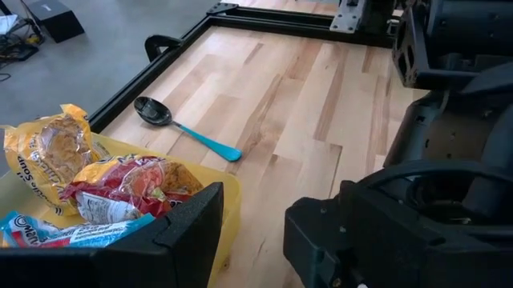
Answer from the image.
how far till the fingertips are even with the spoon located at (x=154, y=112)
Give it in m. -> 0.301
Estimate the left/right move needed to align the gripper with the yellow bin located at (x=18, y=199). Give it in m. -> left: 0.282
State the up/down offset of the yellow bin from the gripper's pointing line in the tool frame. Give it in m. -> down: 0.100
How far do the fingertips need to slide left or right to match up with the spoon in m? -> left: 0.174
Robot self-check: advance 0.07 metres in gripper direction; still short of the yellow bin? -> Yes
